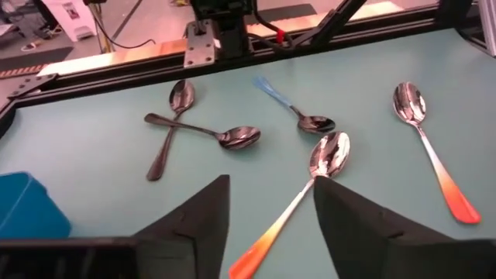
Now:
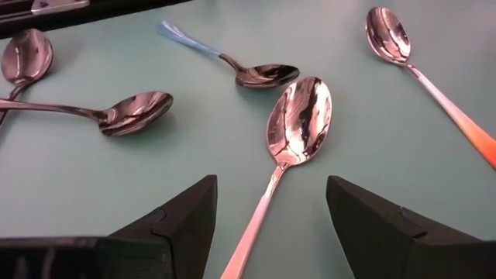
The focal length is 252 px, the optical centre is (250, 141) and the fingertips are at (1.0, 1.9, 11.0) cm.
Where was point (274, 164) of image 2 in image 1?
[310, 177]
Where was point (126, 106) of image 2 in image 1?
[235, 132]
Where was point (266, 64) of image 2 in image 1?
[317, 116]
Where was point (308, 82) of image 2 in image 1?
[336, 135]
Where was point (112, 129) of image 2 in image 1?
[228, 145]
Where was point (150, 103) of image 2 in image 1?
[250, 133]
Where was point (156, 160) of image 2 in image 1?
[249, 166]
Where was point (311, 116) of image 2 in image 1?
[335, 155]
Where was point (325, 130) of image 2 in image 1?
[341, 165]
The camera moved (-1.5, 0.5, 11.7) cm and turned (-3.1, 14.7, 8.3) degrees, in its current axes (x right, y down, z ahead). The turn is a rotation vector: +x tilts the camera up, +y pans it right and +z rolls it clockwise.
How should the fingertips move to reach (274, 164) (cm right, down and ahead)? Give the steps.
In image 1: (310, 177)
Lens distortion: small
Without the rotation = (310, 177) rotated by (3.1, -14.7, -8.3) degrees = (248, 158)
Disparity in x = 248 - 274 = -26 px
Pixels from centre = 248 - 250 = -2 px
Depth = (focal length · move right - pixels from centre · move ahead) / disparity = (252 · (-1.5) - (-2) · 11.7) / (-26) = (-378 - (-23.4)) / (-26) = -354.6 / (-26) = 13.6 cm
Right of the camera = (x - centre x) · depth / focal length = (274 - 250) · 13.6 / 252 = 1.3 cm
Down from the camera = (y - centre y) · depth / focal length = (164 - 141) · 13.6 / 252 = 1.2 cm
Offset = (right, down, depth) - fingertips = (1.3, 1.2, 13.6) - (1.0, 1.9, 11.0) = (0.3, -0.7, 2.6) cm
Between the fingers? no
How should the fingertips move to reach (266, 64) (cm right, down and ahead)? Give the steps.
In image 1: (317, 116)
Lens distortion: small
Without the rotation = (317, 116) rotated by (3.1, -14.7, -8.3) degrees = (246, 99)
Disparity in y = 99 - 64 = 35 px
Pixels from centre = 99 - 141 = -42 px
Depth = (focal length · move down - pixels from centre · move ahead) / disparity = (252 · 0.5 - (-42) · 11.7) / 35 = (126 - (-491.4)) / 35 = 617.4 / 35 = 17.6 cm
Right of the camera = (x - centre x) · depth / focal length = (266 - 250) · 17.6 / 252 = 1.1 cm
Down from the camera = (y - centre y) · depth / focal length = (64 - 141) · 17.6 / 252 = -5.4 cm
Offset = (right, down, depth) - fingertips = (1.1, -5.4, 17.6) - (1.0, 1.9, 11.0) = (0.1, -7.3, 6.6) cm
Between the fingers? no
